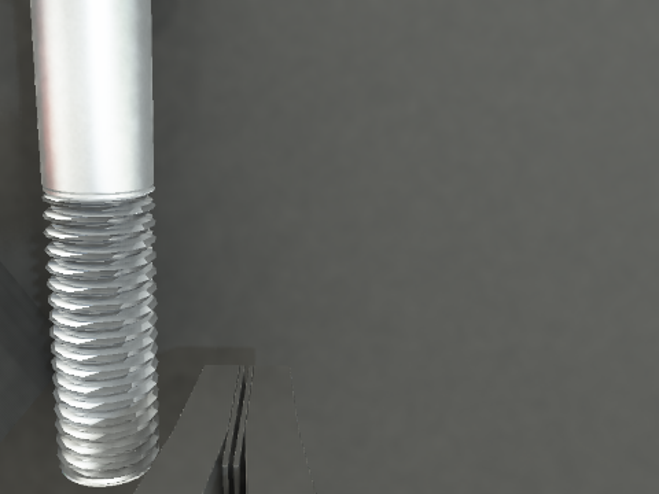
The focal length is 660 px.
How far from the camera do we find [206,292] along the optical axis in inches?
5.62

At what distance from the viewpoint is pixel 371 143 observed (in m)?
0.135

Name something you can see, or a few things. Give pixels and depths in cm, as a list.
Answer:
- bolt (99, 231): 11.2 cm

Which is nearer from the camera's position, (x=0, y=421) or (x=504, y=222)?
(x=0, y=421)

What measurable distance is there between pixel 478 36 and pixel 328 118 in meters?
0.033

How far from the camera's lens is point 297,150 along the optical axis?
5.32 inches

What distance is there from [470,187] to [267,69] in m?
0.048

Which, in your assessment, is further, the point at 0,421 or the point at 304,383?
the point at 304,383

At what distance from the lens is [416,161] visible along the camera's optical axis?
136mm

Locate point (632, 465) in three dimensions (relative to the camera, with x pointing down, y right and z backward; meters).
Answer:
(0.050, 0.070, -0.157)

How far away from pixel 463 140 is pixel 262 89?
0.042 metres

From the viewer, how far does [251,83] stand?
13.1cm

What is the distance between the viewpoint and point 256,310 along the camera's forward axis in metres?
0.144

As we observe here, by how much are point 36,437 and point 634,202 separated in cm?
14.2

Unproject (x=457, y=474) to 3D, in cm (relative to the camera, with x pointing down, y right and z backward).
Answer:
(5.3, 3.0, -15.6)

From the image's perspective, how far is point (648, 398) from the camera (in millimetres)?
152

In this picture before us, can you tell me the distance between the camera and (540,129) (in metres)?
0.135
